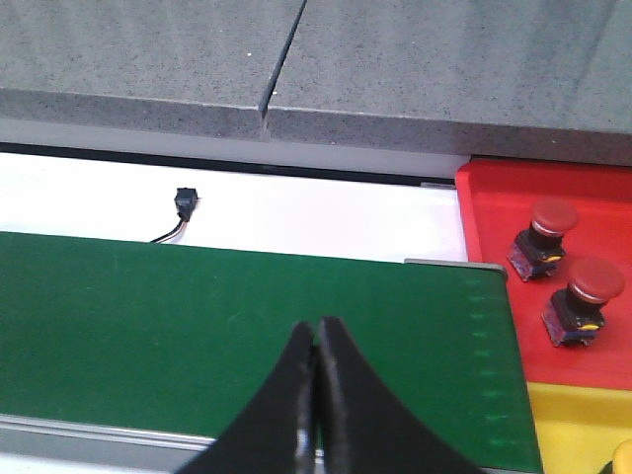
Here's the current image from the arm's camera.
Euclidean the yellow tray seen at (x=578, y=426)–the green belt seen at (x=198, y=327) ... 0.287 m
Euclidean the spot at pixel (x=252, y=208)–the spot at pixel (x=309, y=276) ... 0.176 m
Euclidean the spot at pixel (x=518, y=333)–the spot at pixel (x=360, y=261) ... 0.155 m
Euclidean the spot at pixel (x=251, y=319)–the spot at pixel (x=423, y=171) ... 0.288 m
